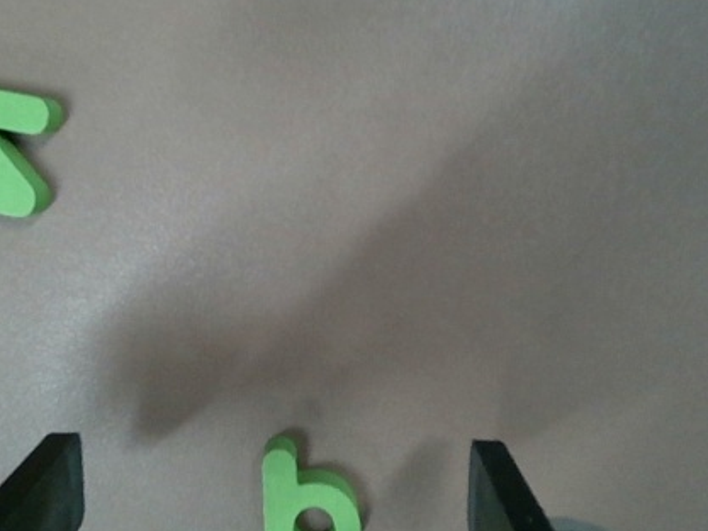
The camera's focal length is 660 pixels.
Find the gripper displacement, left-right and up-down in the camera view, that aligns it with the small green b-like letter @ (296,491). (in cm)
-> 0.5cm right and 0.4cm down
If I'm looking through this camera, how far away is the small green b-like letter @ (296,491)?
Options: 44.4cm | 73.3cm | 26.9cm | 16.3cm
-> 16.3cm
